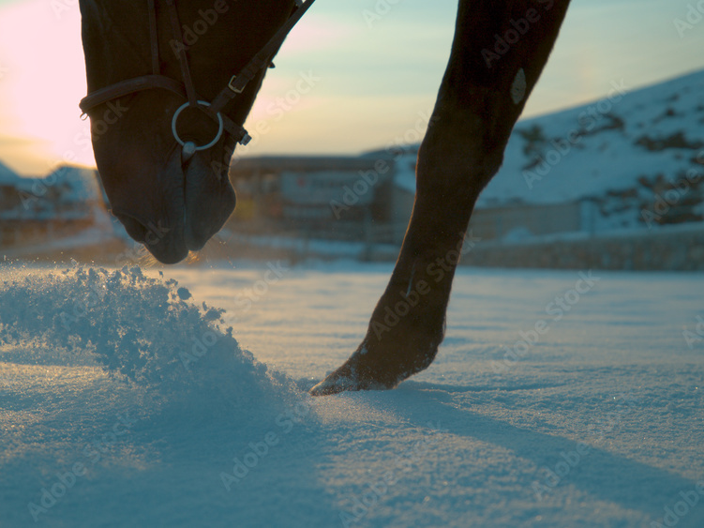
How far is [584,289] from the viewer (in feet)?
20.0

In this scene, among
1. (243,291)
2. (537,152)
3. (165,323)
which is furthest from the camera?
(537,152)

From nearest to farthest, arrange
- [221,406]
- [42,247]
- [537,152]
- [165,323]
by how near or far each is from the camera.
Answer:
[221,406] → [165,323] → [42,247] → [537,152]

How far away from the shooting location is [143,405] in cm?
115

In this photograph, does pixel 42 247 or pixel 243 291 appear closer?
pixel 243 291

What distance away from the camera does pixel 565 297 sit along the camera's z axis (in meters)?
5.06

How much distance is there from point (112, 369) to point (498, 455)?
794 mm

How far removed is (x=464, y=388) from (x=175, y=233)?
784 millimetres

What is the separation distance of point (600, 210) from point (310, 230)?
7.15 meters

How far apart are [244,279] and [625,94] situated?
946 inches

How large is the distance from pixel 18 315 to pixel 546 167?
19127 mm

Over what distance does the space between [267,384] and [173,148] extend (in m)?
0.50

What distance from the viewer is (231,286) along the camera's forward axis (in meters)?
5.68

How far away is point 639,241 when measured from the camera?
32.8ft

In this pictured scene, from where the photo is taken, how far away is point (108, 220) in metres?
12.6

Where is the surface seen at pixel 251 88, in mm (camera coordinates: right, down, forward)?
(-217, -378, 1345)

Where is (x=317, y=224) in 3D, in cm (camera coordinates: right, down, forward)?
(-98, -110, 1752)

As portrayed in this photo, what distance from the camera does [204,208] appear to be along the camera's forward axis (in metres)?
1.20

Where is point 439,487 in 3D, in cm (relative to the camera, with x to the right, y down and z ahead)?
(11, 29, 82)

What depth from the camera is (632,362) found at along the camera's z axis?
78.0 inches

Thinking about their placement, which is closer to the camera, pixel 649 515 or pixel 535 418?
pixel 649 515

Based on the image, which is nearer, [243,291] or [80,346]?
[80,346]

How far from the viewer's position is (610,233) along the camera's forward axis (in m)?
10.8
